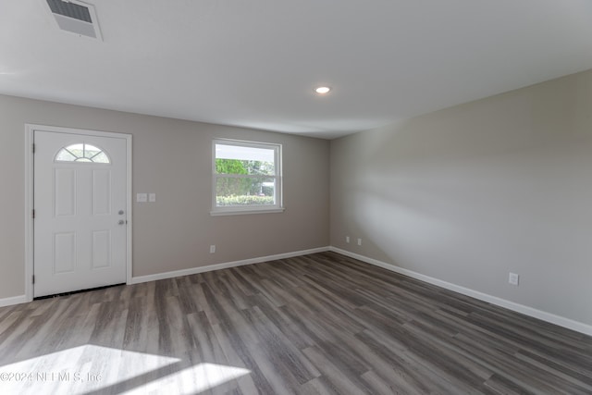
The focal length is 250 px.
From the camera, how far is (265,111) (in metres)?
3.38

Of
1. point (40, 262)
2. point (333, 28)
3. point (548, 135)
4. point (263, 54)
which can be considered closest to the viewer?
point (333, 28)

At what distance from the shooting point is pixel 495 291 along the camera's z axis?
112 inches

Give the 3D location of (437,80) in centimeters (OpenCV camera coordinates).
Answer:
(141, -117, 246)

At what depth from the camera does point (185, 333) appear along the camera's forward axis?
7.38ft

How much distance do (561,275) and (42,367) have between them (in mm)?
4533

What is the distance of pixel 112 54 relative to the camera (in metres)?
1.97

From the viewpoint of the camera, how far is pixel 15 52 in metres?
1.94

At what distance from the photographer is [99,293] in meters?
3.11

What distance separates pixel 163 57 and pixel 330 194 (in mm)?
3915

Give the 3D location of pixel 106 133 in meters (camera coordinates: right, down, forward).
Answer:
(-2.49, -0.84, 3.24)

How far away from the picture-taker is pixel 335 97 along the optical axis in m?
2.89

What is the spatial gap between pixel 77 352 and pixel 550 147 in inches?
185

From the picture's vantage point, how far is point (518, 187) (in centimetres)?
269

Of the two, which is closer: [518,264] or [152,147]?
[518,264]

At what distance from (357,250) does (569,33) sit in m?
3.72

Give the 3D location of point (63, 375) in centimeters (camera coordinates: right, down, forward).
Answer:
(-166, 127, 175)

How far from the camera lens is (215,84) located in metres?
2.54

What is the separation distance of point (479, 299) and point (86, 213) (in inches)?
197

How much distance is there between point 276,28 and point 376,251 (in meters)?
3.68

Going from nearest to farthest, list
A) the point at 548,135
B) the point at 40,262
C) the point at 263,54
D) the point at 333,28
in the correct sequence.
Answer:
the point at 333,28, the point at 263,54, the point at 548,135, the point at 40,262

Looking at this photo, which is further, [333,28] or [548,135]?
[548,135]

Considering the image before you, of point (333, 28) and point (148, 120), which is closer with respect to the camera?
point (333, 28)
